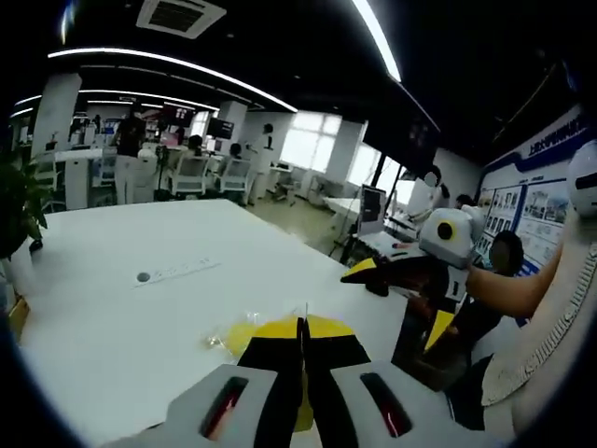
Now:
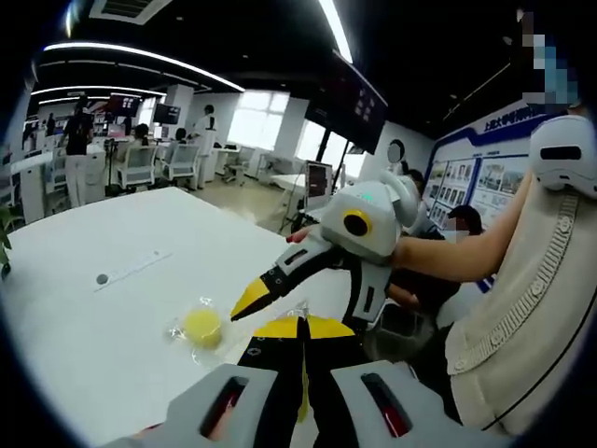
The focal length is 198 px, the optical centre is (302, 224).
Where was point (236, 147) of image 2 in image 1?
[288, 167]
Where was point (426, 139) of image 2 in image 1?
[474, 166]
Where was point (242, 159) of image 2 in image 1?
[294, 179]
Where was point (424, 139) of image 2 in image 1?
[472, 166]
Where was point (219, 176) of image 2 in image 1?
[270, 194]
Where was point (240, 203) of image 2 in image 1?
[289, 223]
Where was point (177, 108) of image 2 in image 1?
[231, 124]
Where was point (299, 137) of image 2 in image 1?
[351, 161]
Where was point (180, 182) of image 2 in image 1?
[231, 196]
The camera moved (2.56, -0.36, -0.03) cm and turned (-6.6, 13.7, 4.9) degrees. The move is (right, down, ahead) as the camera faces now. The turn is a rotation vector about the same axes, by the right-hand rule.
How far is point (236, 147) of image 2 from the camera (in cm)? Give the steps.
In image 1: (288, 167)
Lens distortion: too large to triangulate
Estimated depth ≈ 470.0 cm
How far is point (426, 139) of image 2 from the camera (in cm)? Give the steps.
In image 1: (474, 166)
Lens distortion: too large to triangulate
Estimated depth ≈ 372.7 cm
